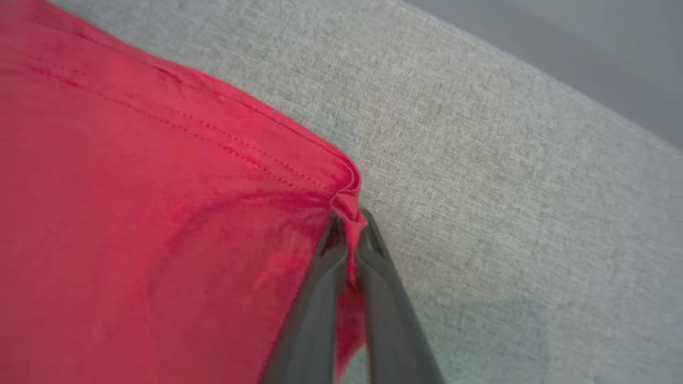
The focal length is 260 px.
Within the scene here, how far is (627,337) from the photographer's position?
11.5 centimetres

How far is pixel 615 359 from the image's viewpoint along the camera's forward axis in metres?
0.115
